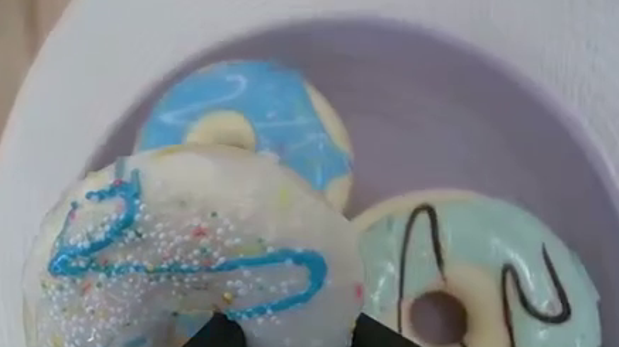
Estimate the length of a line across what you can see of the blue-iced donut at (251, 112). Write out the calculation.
True size ≈ 6.5 cm
Edges: (164, 94), (351, 148)
Size in pixels = √((351 − 164)² + (148 − 94)²) = 195 px
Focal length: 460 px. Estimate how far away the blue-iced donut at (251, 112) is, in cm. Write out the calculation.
Distance = focal length × true size / size in pixels = 460 × 6.5 / 195 = 15.3 cm
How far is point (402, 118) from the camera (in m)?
0.157
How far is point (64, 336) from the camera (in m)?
0.101
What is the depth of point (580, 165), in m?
0.132
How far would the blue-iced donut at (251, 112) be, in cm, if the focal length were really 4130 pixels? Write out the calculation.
Distance = focal length × true size / size in pixels = 4130 × 6.5 / 195 = 137.7 cm
